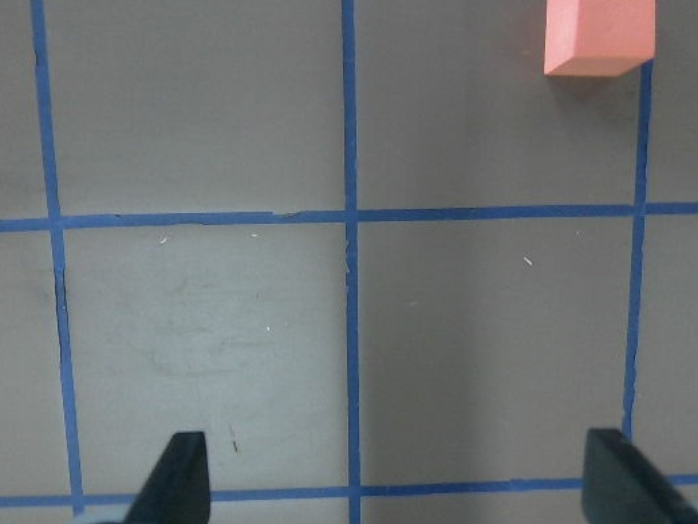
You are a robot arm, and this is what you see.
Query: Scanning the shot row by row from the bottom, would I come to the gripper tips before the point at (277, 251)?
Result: yes
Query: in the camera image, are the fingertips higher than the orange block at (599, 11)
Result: no
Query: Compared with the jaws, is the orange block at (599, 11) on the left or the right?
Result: right
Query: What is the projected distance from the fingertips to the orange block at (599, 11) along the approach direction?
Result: around 326 mm
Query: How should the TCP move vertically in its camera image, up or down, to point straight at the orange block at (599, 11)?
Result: up
